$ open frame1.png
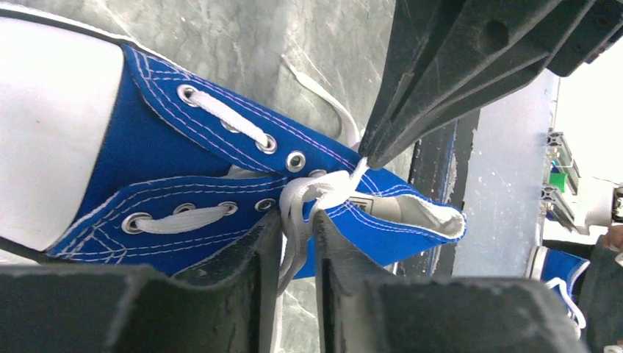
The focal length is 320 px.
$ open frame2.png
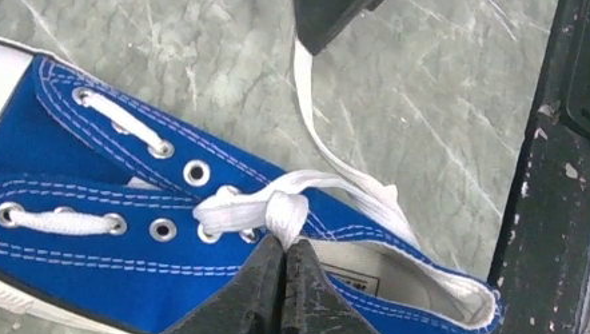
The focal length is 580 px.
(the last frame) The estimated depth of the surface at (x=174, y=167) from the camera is two hundred nine millimetres.
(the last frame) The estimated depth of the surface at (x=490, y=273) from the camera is three hundred twenty-three millimetres.
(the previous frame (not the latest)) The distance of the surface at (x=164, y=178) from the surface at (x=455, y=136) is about three hundred twenty-two millimetres.
